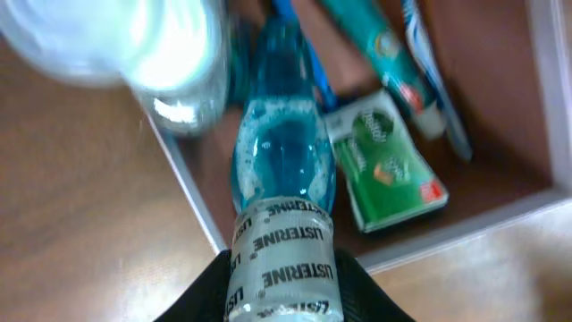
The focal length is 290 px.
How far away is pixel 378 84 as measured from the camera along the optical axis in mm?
230

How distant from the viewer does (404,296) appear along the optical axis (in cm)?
28.3

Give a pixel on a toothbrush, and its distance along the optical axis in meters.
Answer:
(438, 75), 0.224 meters

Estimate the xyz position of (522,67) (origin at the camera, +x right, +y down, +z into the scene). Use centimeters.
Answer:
(13.2, -5.3, 16.2)

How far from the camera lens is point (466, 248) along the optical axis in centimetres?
27.1

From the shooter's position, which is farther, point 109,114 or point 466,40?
point 109,114

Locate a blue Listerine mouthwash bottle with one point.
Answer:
(284,170)

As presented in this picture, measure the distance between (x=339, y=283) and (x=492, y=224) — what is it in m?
0.142

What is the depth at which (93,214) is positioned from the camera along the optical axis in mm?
255

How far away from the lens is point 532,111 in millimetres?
167

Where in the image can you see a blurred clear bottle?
(156, 48)

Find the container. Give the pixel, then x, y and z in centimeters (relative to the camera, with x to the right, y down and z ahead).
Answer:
[465, 234], at (10.4, 4.3, 16.9)

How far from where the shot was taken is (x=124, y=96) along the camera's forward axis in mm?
230

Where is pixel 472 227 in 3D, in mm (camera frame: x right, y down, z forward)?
(110, 40, 171)

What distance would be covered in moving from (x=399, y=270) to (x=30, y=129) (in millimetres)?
345

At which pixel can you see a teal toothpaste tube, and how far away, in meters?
[371, 40], 0.211 meters

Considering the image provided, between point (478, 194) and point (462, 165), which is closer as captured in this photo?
point (478, 194)

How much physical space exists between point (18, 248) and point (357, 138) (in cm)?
31.5

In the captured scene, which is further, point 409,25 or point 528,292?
point 528,292

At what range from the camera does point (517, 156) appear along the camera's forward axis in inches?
7.56

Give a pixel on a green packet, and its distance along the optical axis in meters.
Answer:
(389,161), 0.193 meters

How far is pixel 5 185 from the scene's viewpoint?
24.8cm

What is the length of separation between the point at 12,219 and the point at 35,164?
0.196 feet
